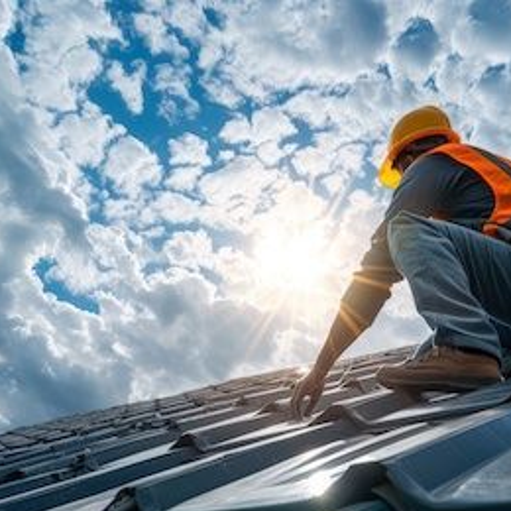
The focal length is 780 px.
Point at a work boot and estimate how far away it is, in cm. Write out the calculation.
Location: (441, 372)
Edge pixels: (376, 376), (498, 368)
Size in the image = √((498 - 376)² + (376 - 368)²) = 122 px
True size ≈ 25.6 cm
Distance = focal length × true size / size in the image = 780 × 25.6 / 122 = 163.7 cm
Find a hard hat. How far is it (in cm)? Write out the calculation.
Location: (411, 134)
Edge pixels: (380, 181), (441, 111)
Size in the image = √((441 - 380)² + (181 - 111)²) = 93 px
True size ≈ 28.7 cm
Distance = focal length × true size / size in the image = 780 × 28.7 / 93 = 240.7 cm
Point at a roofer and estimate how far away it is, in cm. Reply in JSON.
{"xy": [464, 264], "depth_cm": 176.5}
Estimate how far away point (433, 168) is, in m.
2.012
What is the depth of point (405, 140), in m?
2.387
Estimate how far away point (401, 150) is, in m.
2.408
